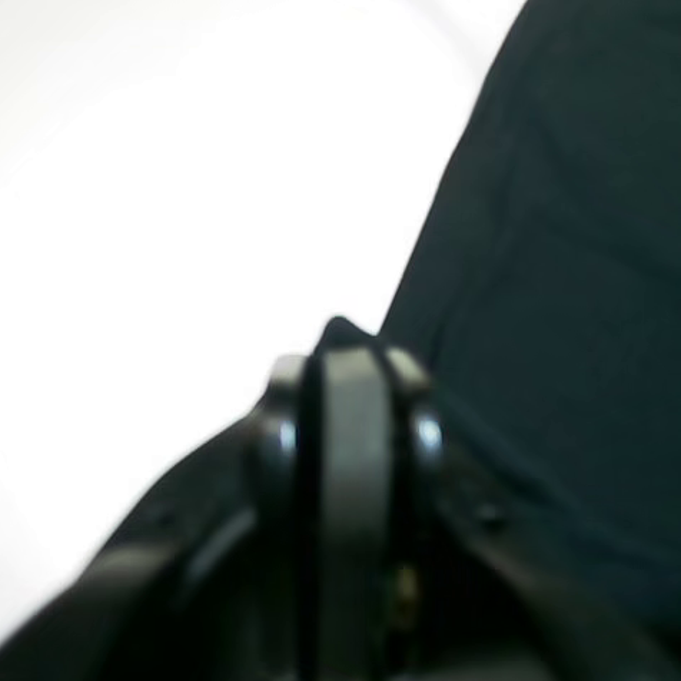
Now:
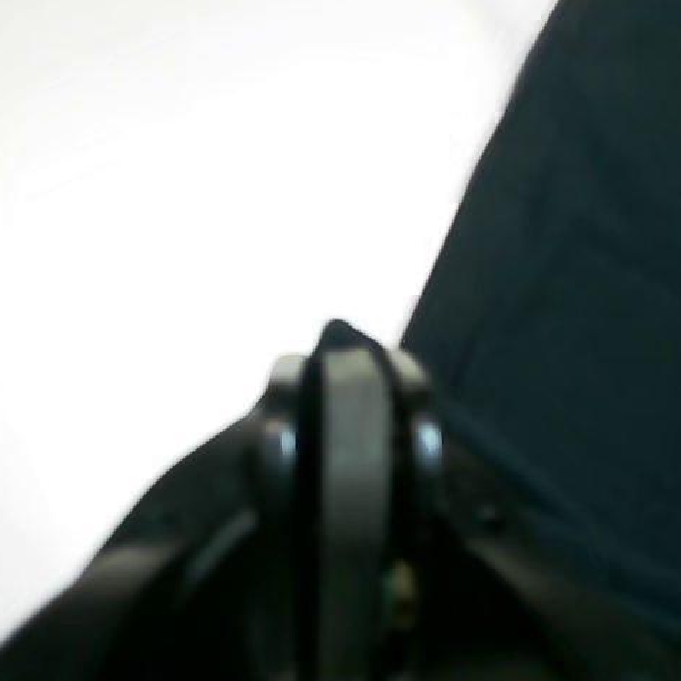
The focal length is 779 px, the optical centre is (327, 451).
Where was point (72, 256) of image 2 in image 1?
[98, 255]
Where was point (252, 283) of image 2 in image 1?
[253, 271]
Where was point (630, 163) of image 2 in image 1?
[581, 160]
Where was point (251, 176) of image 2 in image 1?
[248, 184]
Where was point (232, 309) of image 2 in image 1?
[236, 293]
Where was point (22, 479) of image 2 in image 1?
[62, 435]
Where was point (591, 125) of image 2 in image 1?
[546, 129]
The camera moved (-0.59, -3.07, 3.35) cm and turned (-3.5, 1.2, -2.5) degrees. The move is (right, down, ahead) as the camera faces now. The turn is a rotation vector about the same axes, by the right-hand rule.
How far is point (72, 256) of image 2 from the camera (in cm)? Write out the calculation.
In image 1: (98, 255)
Lens distortion: small
With the camera's turn undone = (98, 255) rotated by (3.5, -1.2, 2.5) degrees = (86, 192)
Disparity in y = 192 - 256 = -64 px
Pixels from centre = 192 - 451 = -259 px
Depth = (focal length · move down - pixels from centre · move ahead) / disparity = (779 · (-3.07) - (-259) · 3.35) / (-64) = (-2391.53 - (-867.65)) / (-64) = -1523.88 / (-64) = 23.8 cm
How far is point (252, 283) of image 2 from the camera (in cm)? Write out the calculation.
In image 1: (253, 271)
Lens distortion: small
With the camera's turn undone = (253, 271) rotated by (3.5, -1.2, 2.5) degrees = (244, 216)
Disparity in y = 216 - 283 = -67 px
Pixels from centre = 216 - 451 = -235 px
Depth = (focal length · move down - pixels from centre · move ahead) / disparity = (779 · (-3.07) - (-235) · 3.35) / (-67) = (-2391.53 - (-787.25)) / (-67) = -1604.28 / (-67) = 23.9 cm
